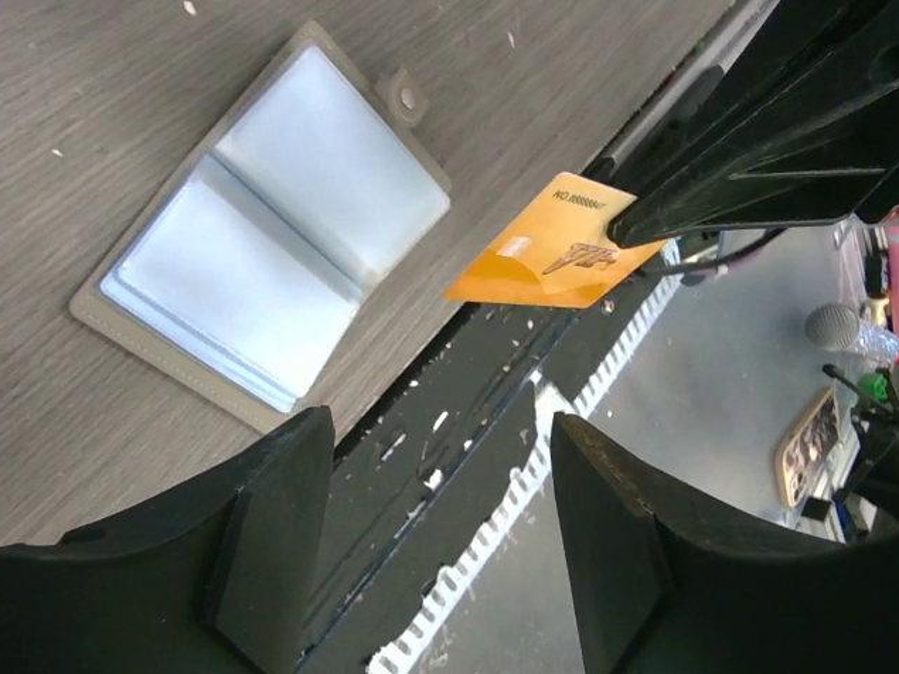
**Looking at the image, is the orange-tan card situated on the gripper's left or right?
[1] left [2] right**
2

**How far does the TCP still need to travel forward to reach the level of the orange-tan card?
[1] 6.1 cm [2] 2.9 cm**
1

